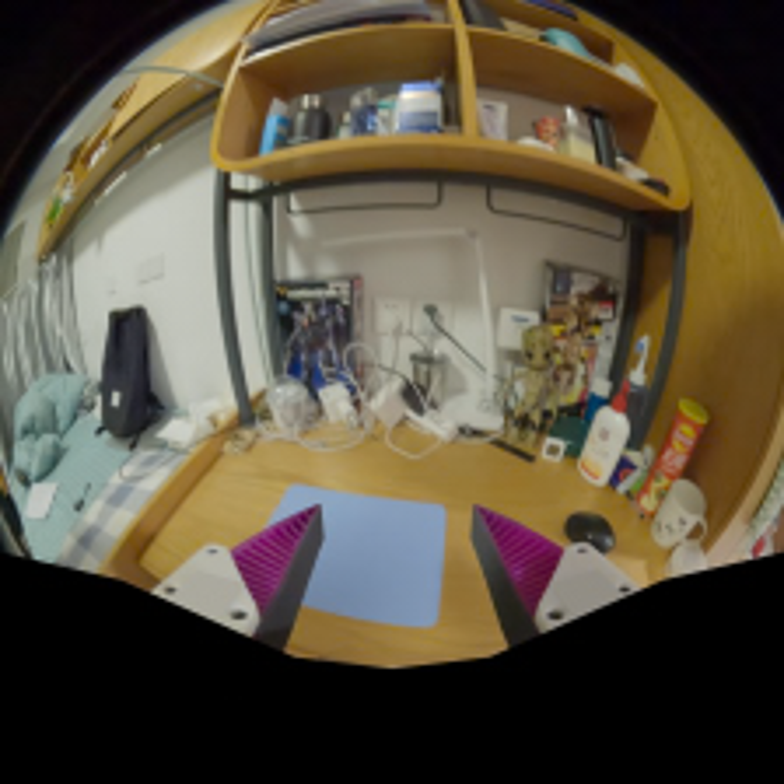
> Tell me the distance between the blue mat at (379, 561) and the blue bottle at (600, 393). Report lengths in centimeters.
About 56.5 cm.
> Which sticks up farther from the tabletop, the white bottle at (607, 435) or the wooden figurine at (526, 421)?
The wooden figurine.
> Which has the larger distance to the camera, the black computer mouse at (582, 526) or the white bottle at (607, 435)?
The white bottle.
